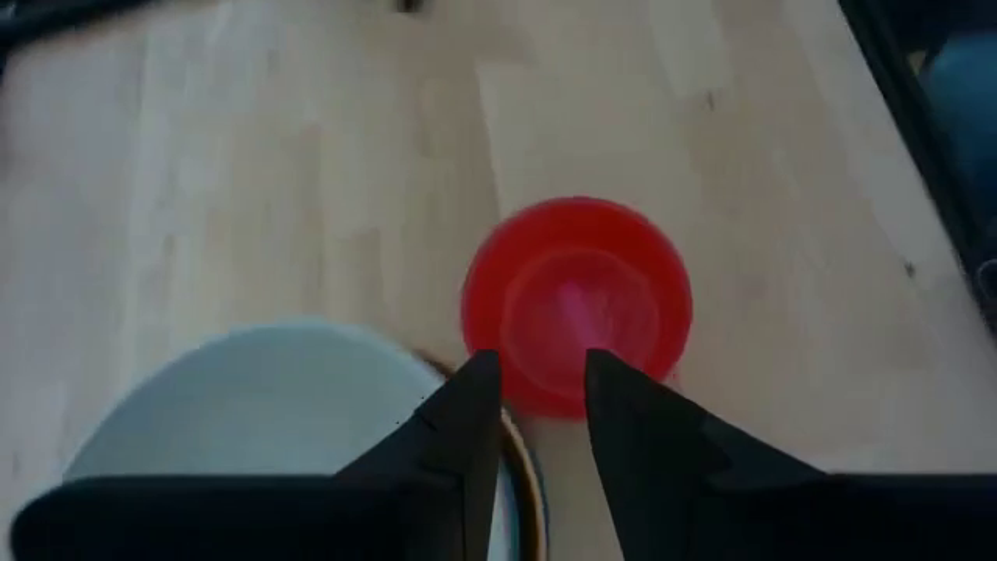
How far should you strafe to line up with the red bowl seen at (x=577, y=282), in mm? Digits only. Positive means right.
+35
How far in front of the tool tip does the red bowl sit along the gripper's pointing direction, ignoring sideways offset, in mm? Digits only.
198
